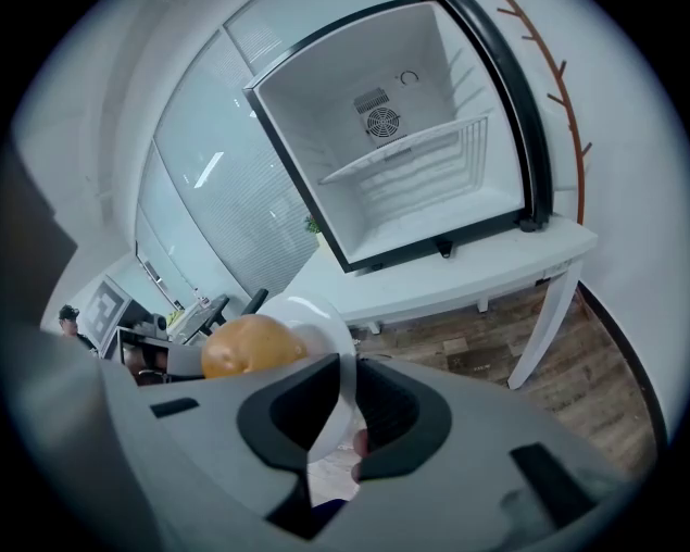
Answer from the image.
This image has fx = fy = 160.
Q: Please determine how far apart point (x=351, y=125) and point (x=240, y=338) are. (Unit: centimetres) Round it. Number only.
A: 52
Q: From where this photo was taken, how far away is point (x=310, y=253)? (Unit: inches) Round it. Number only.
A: 39
